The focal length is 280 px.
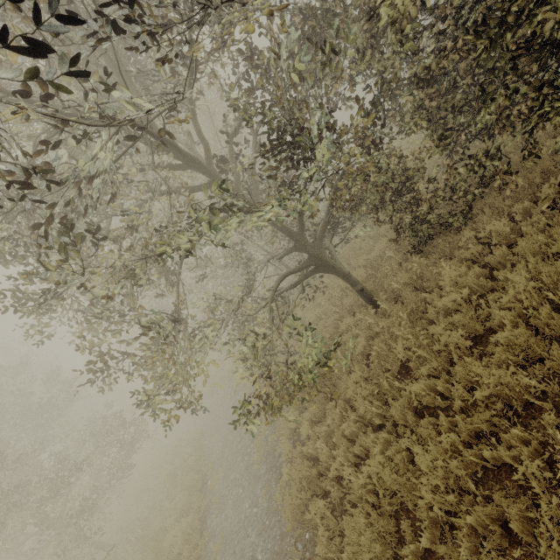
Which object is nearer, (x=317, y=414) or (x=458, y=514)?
(x=458, y=514)

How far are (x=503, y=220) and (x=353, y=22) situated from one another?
4.63 metres

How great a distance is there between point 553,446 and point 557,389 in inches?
26.6

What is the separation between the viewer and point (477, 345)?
15.4 ft

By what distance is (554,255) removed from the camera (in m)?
4.22

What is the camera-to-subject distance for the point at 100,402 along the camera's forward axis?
29.8 metres

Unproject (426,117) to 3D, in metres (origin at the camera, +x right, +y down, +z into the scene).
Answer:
(2.61, -2.89, 4.99)

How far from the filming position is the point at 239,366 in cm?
1590

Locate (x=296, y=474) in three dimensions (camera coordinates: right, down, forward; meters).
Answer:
(0.31, 3.78, 5.43)

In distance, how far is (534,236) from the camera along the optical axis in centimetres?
466

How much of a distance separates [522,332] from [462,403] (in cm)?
141

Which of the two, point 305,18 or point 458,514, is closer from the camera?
point 458,514

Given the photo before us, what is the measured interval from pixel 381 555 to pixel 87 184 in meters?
5.98

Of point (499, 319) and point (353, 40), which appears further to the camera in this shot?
point (499, 319)

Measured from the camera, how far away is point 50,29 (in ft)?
4.41

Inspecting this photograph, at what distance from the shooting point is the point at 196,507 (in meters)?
9.53

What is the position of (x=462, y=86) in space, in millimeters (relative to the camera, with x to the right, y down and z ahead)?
(3408, -3620, 5230)

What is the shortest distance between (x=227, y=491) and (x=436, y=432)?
286 inches

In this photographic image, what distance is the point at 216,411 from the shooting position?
1452cm

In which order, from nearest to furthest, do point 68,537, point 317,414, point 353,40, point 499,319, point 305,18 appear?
point 353,40
point 499,319
point 305,18
point 317,414
point 68,537

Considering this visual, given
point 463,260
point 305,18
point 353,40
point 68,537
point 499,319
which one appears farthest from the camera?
point 68,537

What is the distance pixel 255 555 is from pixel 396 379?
4.80 meters

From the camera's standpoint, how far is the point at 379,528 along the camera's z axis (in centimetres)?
384
